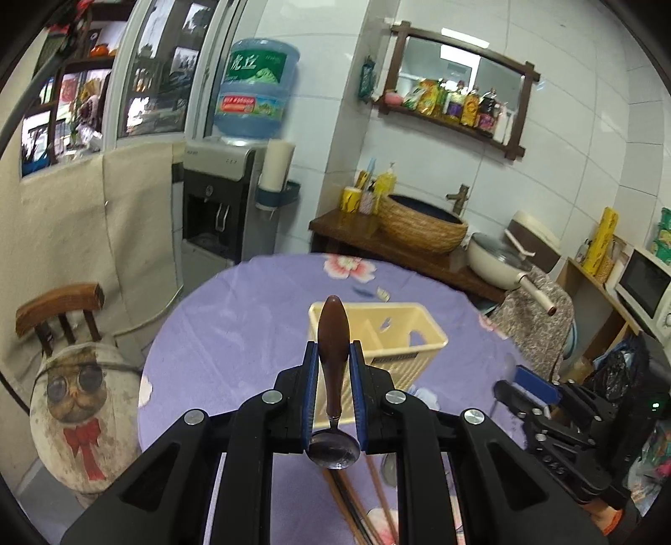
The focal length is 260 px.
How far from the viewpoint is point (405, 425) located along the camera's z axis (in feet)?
0.204

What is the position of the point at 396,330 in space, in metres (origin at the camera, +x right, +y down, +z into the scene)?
(0.076, 0.061, 0.314)

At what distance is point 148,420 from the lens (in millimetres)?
225

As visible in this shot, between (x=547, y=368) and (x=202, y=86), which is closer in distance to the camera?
(x=202, y=86)

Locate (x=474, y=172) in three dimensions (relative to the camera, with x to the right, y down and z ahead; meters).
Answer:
(0.675, -0.532, 1.039)

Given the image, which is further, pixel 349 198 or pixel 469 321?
pixel 349 198

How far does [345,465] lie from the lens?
0.357ft

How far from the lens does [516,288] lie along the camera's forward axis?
0.778m

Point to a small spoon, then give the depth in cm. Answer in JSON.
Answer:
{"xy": [333, 335], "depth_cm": 11.5}

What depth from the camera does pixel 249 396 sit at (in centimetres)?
30.9

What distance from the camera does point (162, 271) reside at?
0.902m

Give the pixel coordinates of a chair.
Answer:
(58,310)

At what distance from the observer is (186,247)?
0.937 meters

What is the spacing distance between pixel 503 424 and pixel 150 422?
535 millimetres

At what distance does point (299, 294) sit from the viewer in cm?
52.6

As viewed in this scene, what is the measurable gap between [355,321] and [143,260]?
0.918 m

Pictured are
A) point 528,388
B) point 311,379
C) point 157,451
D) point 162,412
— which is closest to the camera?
point 157,451

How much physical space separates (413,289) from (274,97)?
2.510ft

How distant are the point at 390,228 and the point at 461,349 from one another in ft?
1.877
